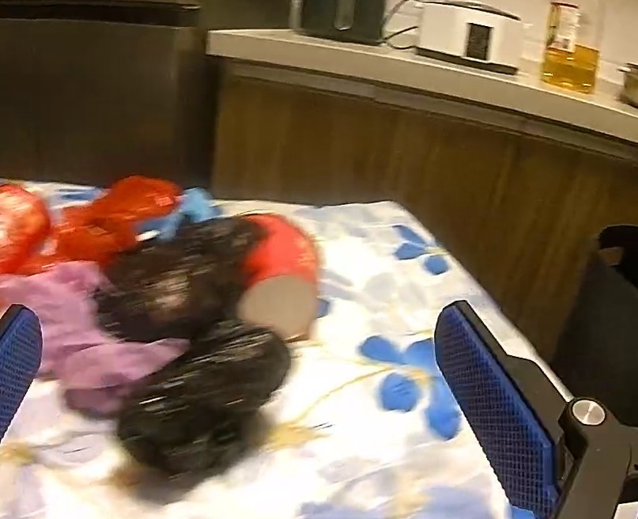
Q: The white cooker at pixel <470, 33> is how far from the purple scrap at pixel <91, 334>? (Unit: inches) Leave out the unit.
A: 40.4
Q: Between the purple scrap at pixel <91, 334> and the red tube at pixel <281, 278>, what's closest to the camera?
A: purple scrap
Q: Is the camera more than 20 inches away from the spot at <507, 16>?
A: yes
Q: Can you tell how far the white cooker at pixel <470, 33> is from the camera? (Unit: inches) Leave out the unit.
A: 38.3
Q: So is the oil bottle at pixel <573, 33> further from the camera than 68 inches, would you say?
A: no
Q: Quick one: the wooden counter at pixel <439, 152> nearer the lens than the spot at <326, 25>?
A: yes
